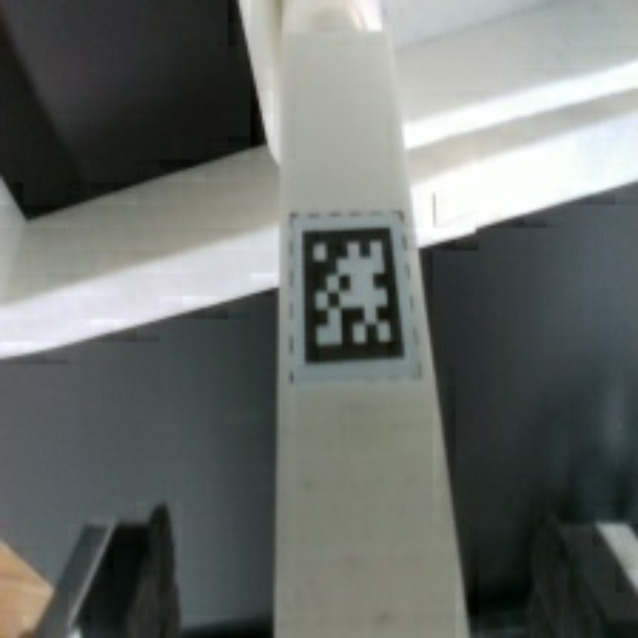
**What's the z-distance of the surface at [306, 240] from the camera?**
Its depth is about 10.5 cm.

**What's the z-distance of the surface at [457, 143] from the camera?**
Its depth is about 16.5 cm.

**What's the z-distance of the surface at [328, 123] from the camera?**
Its depth is about 11.8 cm.

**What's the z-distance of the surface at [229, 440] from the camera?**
Its depth is about 30.5 cm.

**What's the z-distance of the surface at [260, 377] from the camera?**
Its depth is about 27.4 cm.

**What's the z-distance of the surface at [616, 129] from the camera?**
Its depth is about 15.8 cm.

